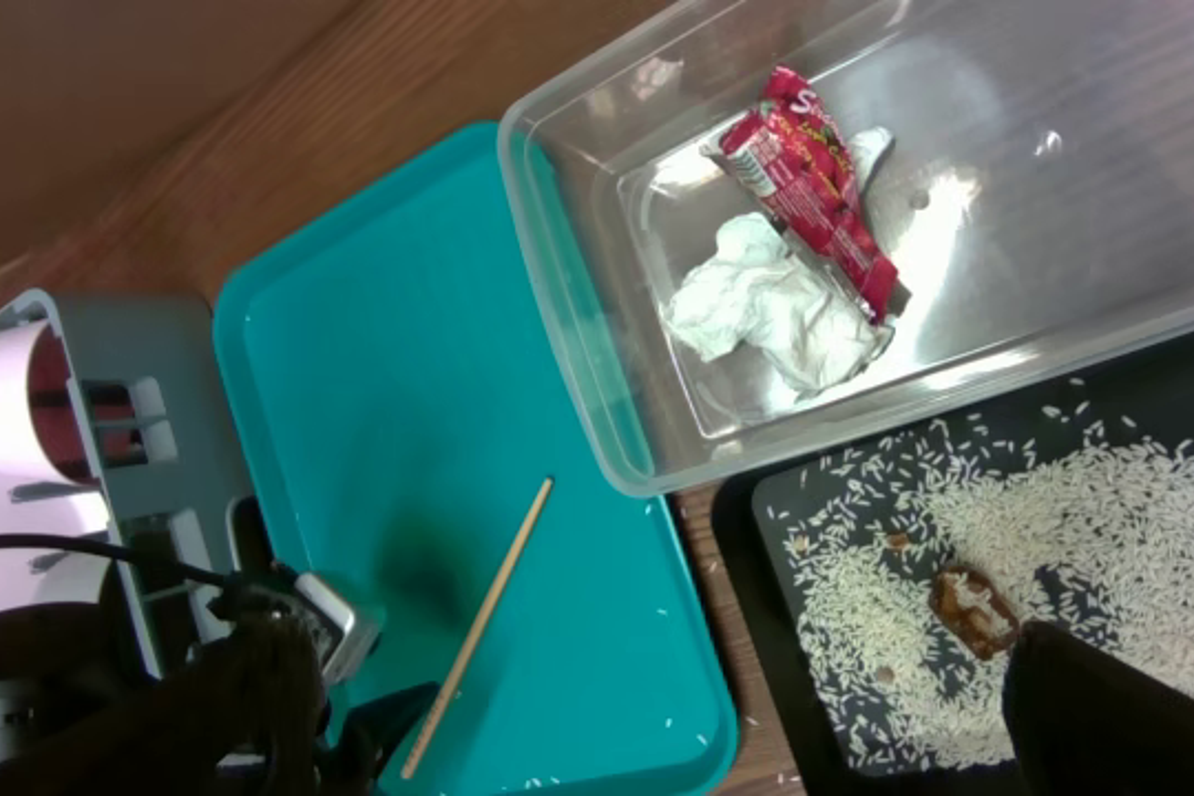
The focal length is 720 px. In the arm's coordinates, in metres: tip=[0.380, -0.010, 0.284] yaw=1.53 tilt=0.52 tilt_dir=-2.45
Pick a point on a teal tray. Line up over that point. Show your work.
Teal tray: at (407, 419)
Going straight down, the gripper lands at: (866, 438)
Offset right in the picture ≈ -0.293 m
Offset up in the picture ≈ -0.001 m
Picture right, in the arm's axes = (cos(yaw), sin(yaw)) = (cos(1.53), sin(1.53)) = (0.041, 0.999)
Picture up, in the arm's axes = (-sin(yaw), cos(yaw)) = (-0.999, 0.041)
Move = offset right × picture right + offset up × picture up = -0.293 × (0.041, 0.999) + (-0.001) × (-0.999, 0.041) = (-0.011, -0.293) m
Target = tip + move = (0.380, -0.010) + (-0.011, -0.293) = (0.369, -0.303) m
Distance to move = √((-0.011)² + (-0.293)²) = 0.293 m
Lined up before the move (within 0.02 m)? 0.293 ≥ 0.02, so no
